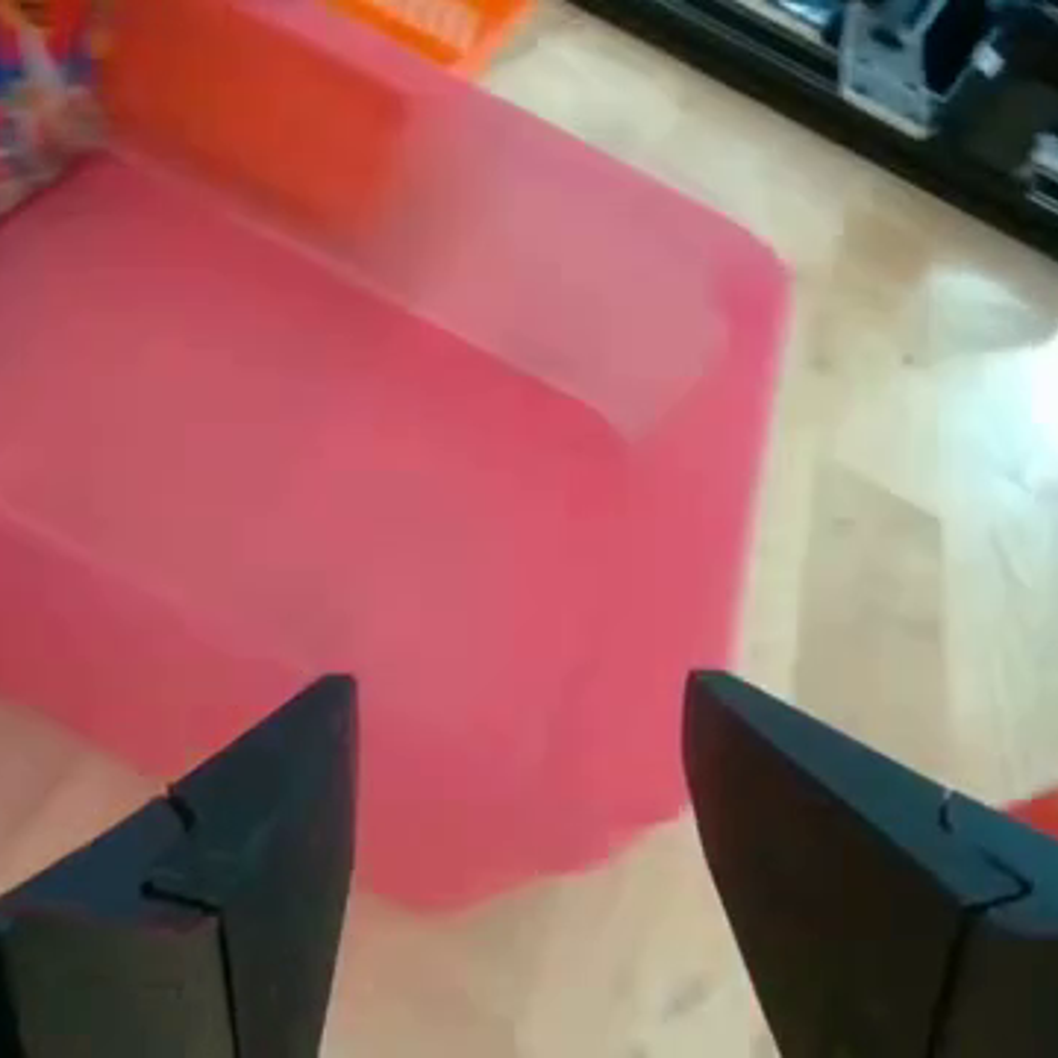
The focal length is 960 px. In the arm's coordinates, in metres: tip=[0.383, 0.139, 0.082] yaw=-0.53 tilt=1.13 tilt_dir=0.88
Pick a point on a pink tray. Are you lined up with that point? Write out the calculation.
Pink tray: pixel (362, 442)
Going straight down, the gripper lands at: (333, 957)
Gap right in the picture ≈ -0.003 m
Gap up in the picture ≈ 0.128 m
Picture right, in the arm's axes = (cos(yaw), sin(yaw)) = (cos(-0.53), sin(-0.53)) = (0.863, -0.506)
Picture up, in the arm's axes = (-sin(yaw), cos(yaw)) = (0.506, 0.863)
Move = gap right · picture right + gap up · picture up = -0.003 · (0.863, -0.506) + 0.128 · (0.506, 0.863) = (0.062, 0.112) m
New position = tip + move = (0.383, 0.139) + (0.062, 0.112) = (0.445, 0.251) m
Distance to move = √(0.062² + 0.112²) = 0.128 m
Lined up (within 0.02 m)? 0.128 ≥ 0.02, so no
